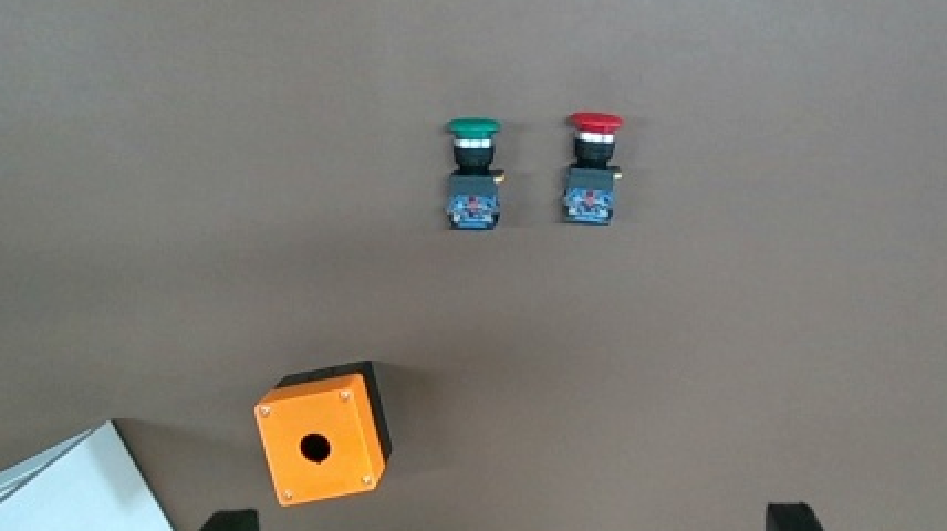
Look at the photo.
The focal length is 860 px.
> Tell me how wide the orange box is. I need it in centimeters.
The orange box is approximately 8.4 cm in width.
